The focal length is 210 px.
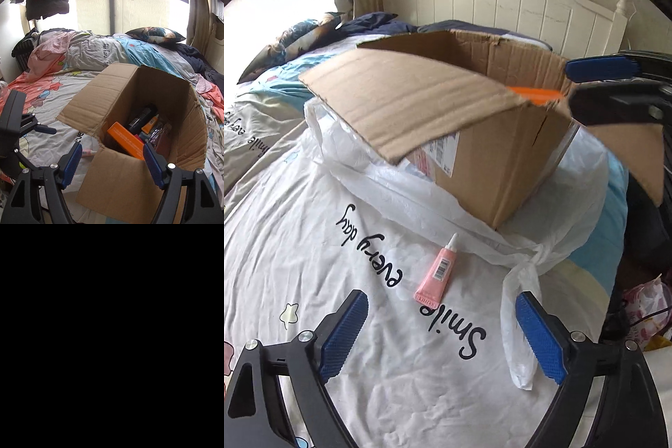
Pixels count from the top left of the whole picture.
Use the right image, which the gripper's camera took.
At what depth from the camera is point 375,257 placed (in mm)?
205

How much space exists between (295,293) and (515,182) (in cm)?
24.5

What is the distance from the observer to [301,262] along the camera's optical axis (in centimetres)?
19.9

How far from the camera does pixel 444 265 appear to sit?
7.76 inches

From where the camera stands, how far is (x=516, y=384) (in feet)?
0.441

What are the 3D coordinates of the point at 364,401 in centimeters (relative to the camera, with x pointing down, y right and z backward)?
(16.4, -7.7, -13.4)

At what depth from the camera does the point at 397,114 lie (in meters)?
0.077

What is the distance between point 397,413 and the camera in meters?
0.131

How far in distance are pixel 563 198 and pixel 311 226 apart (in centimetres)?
32.0

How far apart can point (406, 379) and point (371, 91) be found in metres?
0.216

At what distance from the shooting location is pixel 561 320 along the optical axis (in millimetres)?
177

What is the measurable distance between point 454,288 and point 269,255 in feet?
0.781

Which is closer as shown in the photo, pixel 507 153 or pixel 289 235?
pixel 507 153

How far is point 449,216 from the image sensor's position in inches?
8.80

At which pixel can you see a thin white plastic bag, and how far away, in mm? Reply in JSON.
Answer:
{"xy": [522, 286], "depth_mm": 182}

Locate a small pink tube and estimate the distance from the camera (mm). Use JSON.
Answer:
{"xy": [437, 274], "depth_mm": 194}

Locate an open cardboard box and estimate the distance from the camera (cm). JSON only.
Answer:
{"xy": [483, 145], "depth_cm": 14.6}

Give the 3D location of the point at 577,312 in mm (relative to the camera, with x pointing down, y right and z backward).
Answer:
(90, 139, -181)

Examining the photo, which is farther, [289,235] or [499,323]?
[289,235]

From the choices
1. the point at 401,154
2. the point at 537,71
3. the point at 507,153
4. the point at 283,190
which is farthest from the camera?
the point at 283,190
